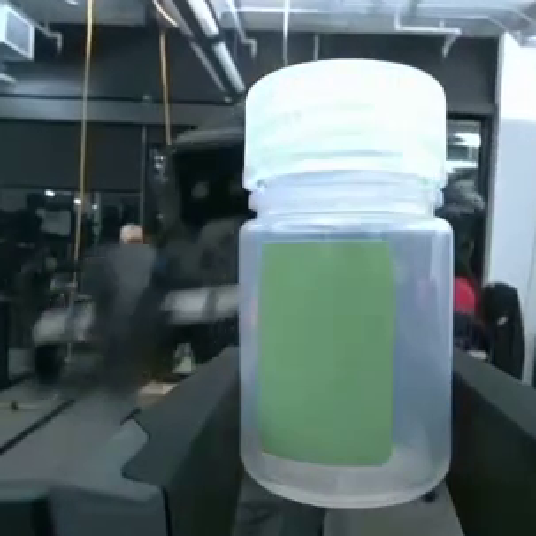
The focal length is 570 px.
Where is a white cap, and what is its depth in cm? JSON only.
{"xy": [340, 114], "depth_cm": 8.6}
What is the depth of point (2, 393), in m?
4.295
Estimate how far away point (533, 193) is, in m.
4.272
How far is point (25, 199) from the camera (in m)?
4.616
